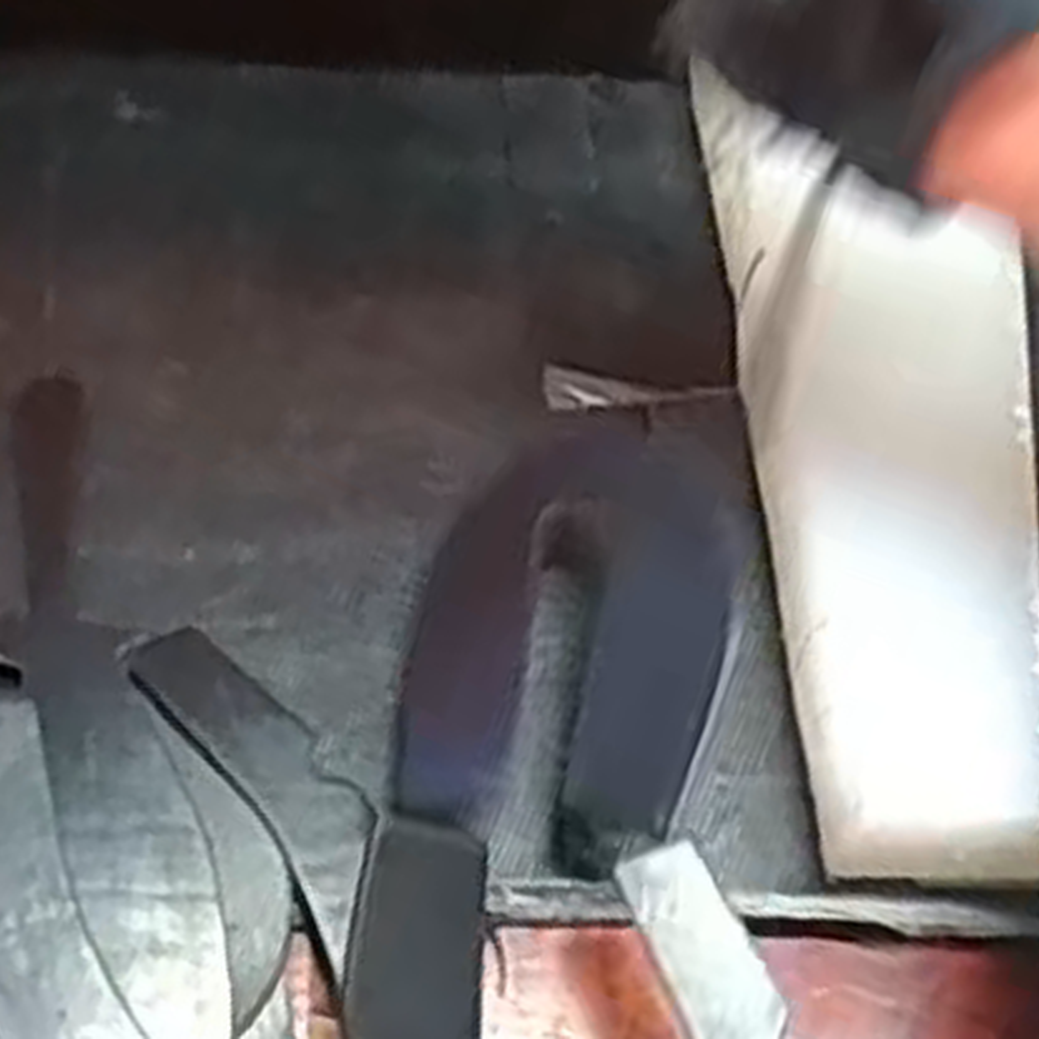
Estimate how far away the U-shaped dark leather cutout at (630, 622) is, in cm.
45.7
